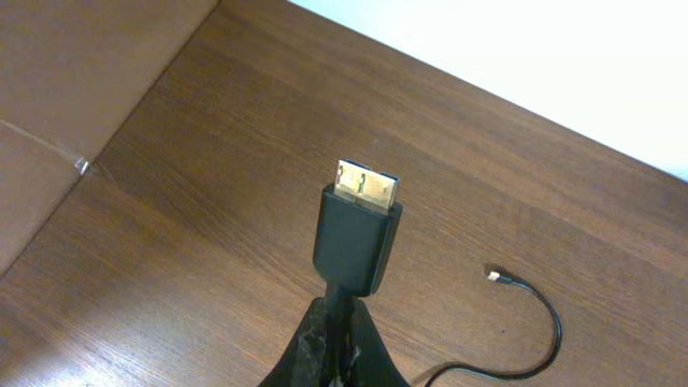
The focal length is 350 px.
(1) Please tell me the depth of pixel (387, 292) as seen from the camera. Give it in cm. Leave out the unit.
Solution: 48.5
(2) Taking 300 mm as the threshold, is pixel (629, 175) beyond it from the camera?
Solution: yes
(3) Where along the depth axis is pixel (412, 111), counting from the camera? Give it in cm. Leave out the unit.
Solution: 56.4
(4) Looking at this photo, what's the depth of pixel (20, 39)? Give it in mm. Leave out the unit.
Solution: 382
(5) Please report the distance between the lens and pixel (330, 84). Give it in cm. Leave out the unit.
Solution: 58.0
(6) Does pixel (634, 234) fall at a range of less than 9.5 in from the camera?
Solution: no
